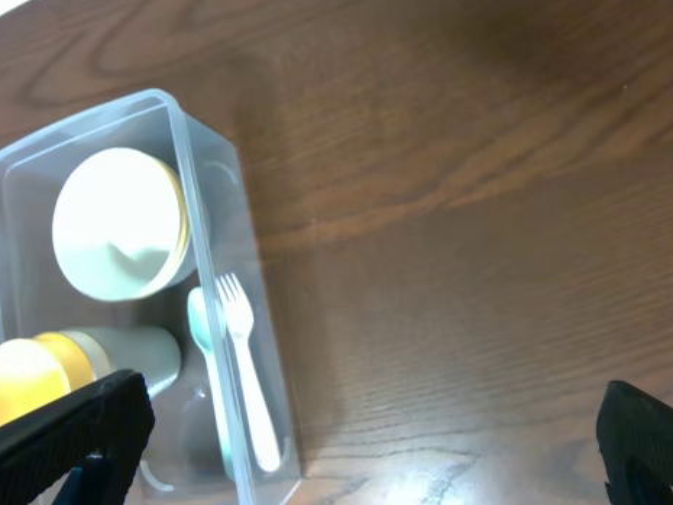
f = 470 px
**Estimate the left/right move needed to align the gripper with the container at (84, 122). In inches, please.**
Probably 8.1 in left.

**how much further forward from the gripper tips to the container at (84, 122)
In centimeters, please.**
Still 26.9 cm.

